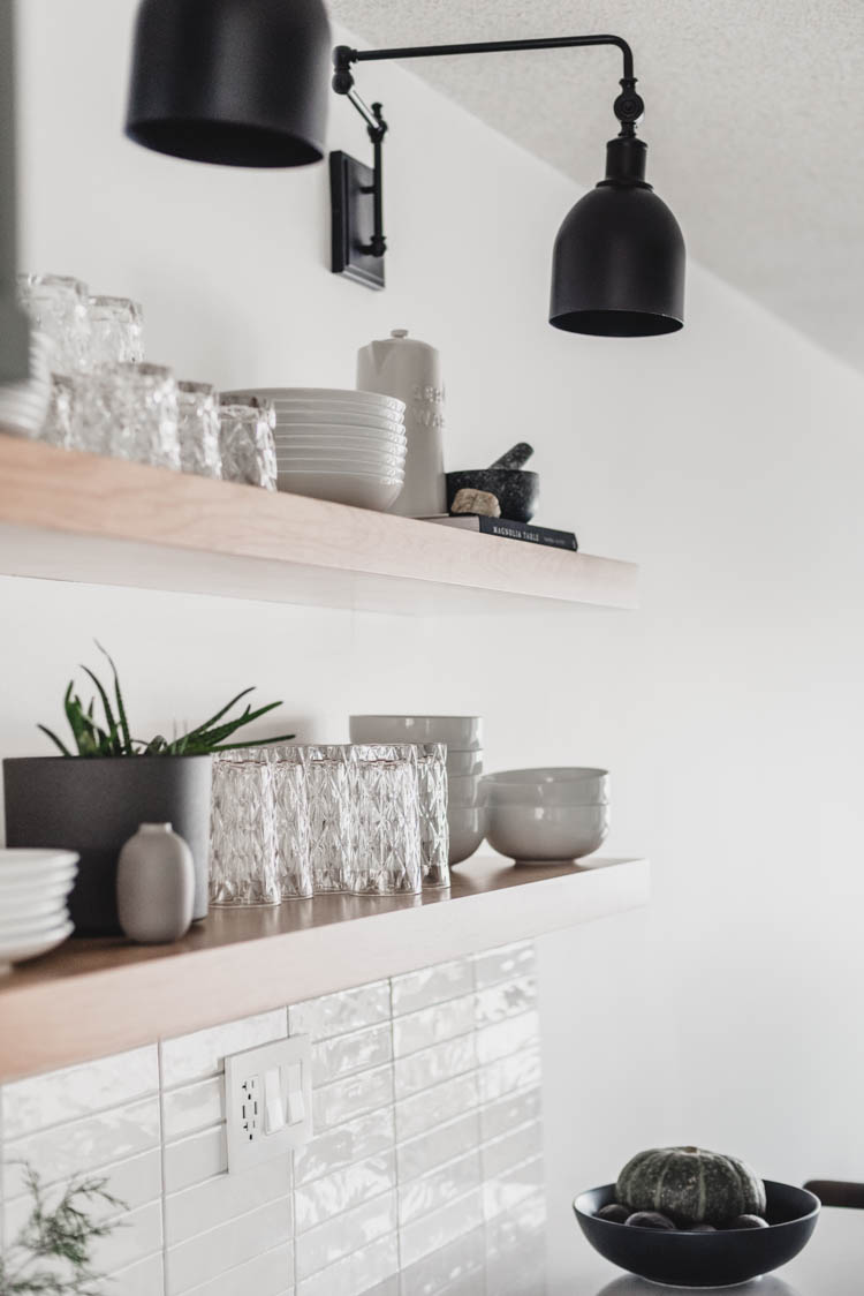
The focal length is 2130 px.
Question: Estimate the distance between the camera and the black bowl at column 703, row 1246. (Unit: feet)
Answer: Relative to the camera, the black bowl at column 703, row 1246 sits at a depth of 8.7 feet.

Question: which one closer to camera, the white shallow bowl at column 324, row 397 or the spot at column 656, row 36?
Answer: Looking at the white shallow bowl at column 324, row 397 and the spot at column 656, row 36, the camera sits closer to the white shallow bowl at column 324, row 397.

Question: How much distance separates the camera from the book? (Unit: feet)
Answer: The range from the camera to the book is 8.2 feet.

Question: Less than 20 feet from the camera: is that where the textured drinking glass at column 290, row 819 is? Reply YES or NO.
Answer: YES.

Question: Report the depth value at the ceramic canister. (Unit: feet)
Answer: The distance from the camera to the ceramic canister is 8.5 feet.

